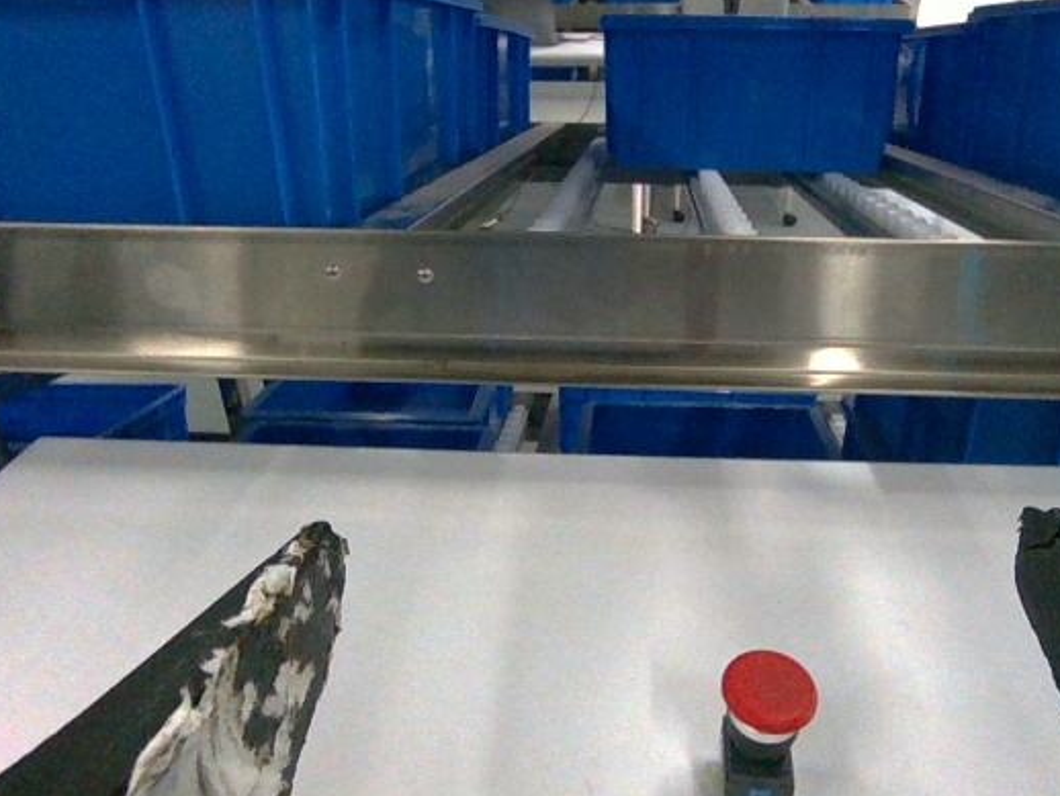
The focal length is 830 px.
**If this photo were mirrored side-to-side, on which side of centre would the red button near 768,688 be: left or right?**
left

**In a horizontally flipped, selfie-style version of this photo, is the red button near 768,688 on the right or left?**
left

